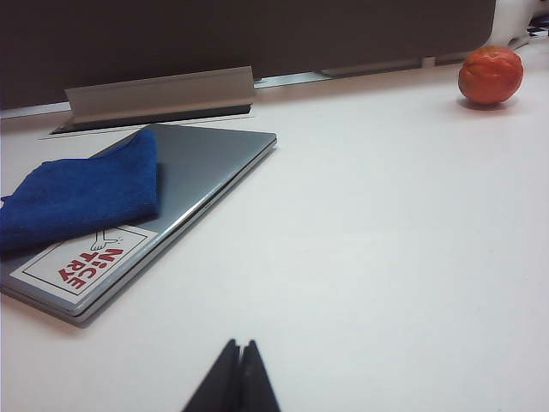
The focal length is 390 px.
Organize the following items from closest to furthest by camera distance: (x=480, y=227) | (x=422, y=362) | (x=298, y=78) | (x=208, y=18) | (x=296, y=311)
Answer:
(x=422, y=362)
(x=296, y=311)
(x=480, y=227)
(x=208, y=18)
(x=298, y=78)

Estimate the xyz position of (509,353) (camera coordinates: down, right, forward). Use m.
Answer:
(0.088, 0.137, 0.233)

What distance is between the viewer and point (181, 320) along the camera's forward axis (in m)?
0.290

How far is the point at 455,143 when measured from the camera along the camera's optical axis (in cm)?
46.1

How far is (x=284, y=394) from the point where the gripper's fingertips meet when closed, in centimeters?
15.5

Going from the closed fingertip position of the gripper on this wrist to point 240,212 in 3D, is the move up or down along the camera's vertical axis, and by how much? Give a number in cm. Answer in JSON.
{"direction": "up", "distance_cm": 2.9}

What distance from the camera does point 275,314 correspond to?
11.10 inches

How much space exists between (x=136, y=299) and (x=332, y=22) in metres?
0.573

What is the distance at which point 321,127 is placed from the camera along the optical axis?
1.828ft

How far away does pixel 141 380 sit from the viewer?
252mm

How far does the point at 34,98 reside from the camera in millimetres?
807

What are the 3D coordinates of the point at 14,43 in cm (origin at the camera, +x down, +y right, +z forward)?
(-30.7, -50.4, 74.0)

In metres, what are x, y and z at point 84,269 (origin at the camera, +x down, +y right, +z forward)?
(0.054, -0.163, 0.327)

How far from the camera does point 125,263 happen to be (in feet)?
1.076

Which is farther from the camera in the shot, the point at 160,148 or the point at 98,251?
the point at 160,148

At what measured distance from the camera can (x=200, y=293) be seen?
311 millimetres

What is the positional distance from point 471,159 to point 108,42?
65.5cm

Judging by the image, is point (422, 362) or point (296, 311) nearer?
point (422, 362)

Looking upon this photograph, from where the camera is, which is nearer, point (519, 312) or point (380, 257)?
point (519, 312)

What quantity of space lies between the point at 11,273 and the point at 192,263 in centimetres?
15.5

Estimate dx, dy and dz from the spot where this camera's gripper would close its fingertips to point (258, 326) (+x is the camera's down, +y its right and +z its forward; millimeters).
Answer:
(49, -6, 179)

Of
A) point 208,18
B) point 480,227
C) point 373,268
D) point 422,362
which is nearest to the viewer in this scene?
point 422,362

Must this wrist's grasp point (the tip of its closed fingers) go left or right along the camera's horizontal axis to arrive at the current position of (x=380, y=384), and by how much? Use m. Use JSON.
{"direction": "right", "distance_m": 0.068}

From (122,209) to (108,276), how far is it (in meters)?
0.078

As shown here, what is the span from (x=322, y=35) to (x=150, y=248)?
0.522 metres

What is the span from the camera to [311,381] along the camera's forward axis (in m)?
0.235

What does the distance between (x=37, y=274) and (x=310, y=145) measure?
0.334m
